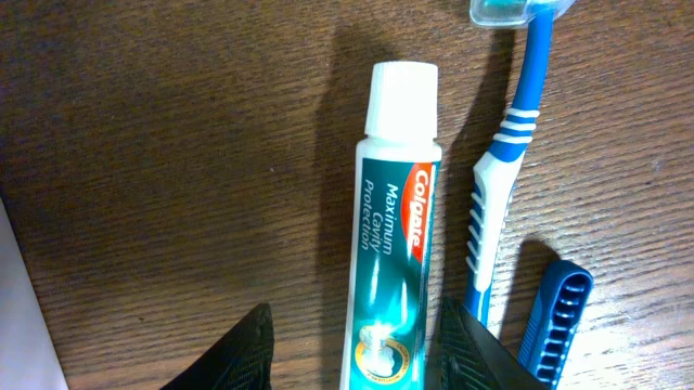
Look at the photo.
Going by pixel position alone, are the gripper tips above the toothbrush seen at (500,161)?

No.

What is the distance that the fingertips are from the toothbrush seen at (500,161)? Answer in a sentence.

The gap from the gripper tips to the toothbrush seen at (500,161) is around 2.4 inches.

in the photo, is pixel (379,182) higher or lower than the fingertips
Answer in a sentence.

Pixel (379,182) is higher in the photo.

